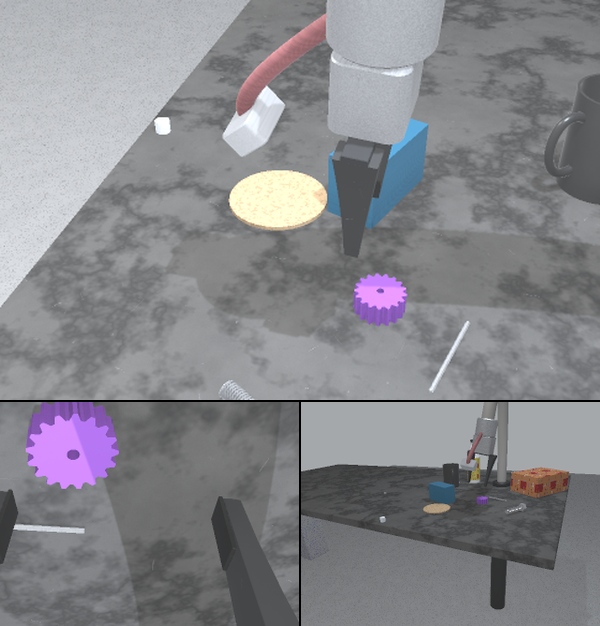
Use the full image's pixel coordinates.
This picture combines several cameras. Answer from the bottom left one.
(1) How much distance lies between the surface at <161, 414> and the gear at <70, 436>, point to point in cm? Just the number.
Solution: 5.2
(2) How much distance lies between the surface at <15, 554> and the surface at <75, 622>, point to point in cm? Just the number.
Solution: 10.9
(3) How much distance lies between the surface at <121, 570> and the surface at <165, 436>, point to point in cm? Just the number.
Solution: 12.4
(4) How much distance lies between the surface at <18, 414> and the surface at <172, 584>, point to point in cm? Just the number.
Solution: 19.6
(5) Please report the distance between the lens and the gear at <70, 436>. I need it in cm. Just the number.
Solution: 15.4
(6) The surface at <18, 414> — depth in cm? Just the number.
Solution: 16.1
(7) What distance separates the surface at <161, 414> from the camera in cm? Just the number.
Solution: 17.8
